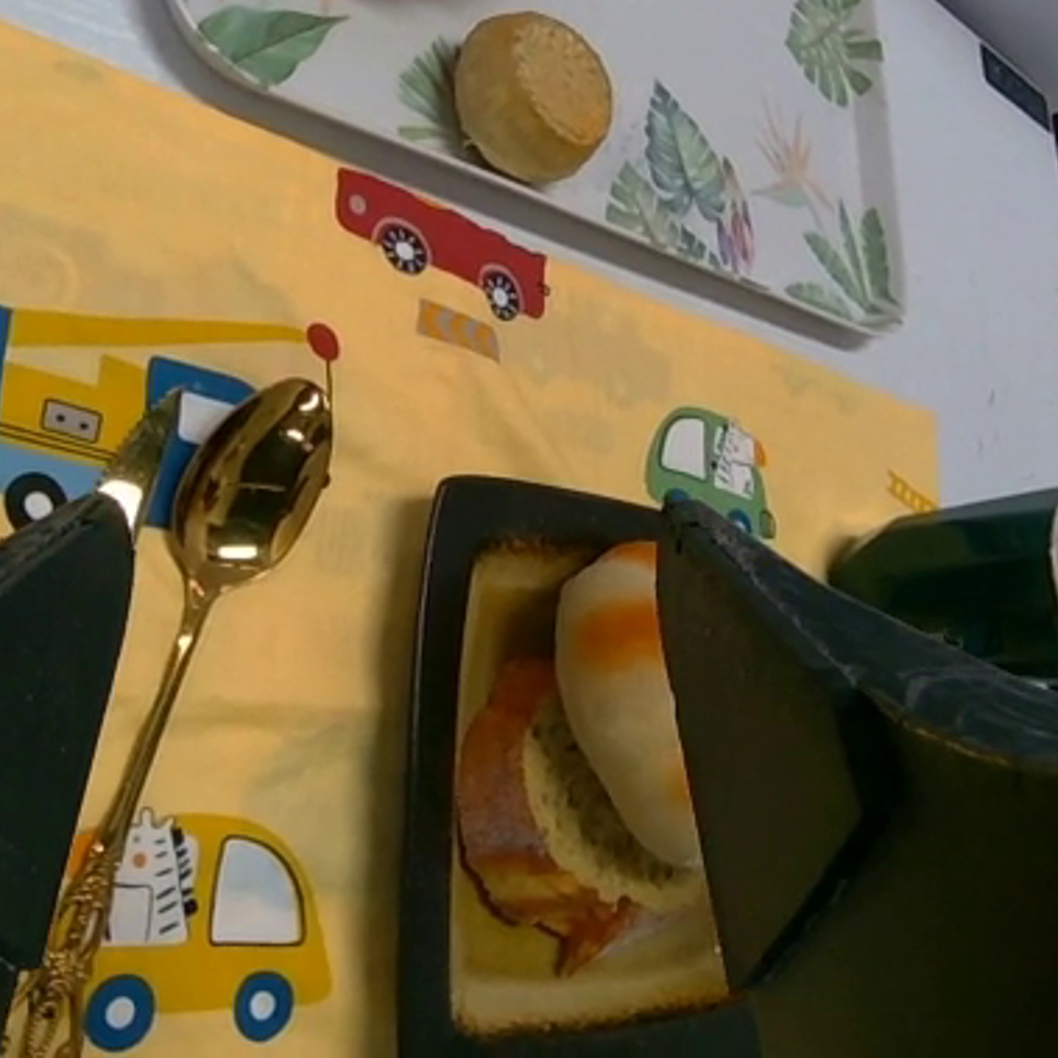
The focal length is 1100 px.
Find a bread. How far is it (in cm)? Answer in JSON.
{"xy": [632, 707], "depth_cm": 32.6}
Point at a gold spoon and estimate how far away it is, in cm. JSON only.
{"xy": [241, 487], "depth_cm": 31.4}
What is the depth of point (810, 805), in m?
0.090
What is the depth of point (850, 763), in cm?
8.2
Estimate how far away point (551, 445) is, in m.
0.428
